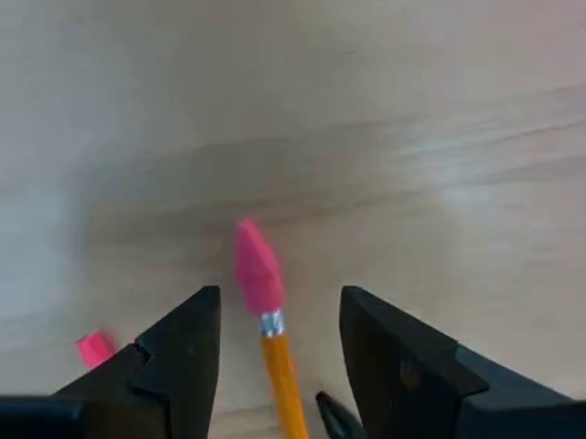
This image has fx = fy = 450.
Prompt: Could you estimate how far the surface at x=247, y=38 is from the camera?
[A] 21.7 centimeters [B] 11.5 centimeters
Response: [B] 11.5 centimeters

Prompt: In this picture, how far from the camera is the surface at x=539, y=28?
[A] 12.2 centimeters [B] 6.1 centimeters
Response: [A] 12.2 centimeters

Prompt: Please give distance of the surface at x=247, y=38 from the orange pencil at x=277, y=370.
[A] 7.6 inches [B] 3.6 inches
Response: [B] 3.6 inches

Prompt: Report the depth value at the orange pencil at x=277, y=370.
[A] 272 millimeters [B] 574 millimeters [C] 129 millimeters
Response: [C] 129 millimeters

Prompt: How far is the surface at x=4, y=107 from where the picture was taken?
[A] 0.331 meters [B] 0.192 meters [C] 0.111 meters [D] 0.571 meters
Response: [C] 0.111 meters

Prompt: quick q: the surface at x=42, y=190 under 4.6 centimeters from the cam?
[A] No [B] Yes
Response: [A] No

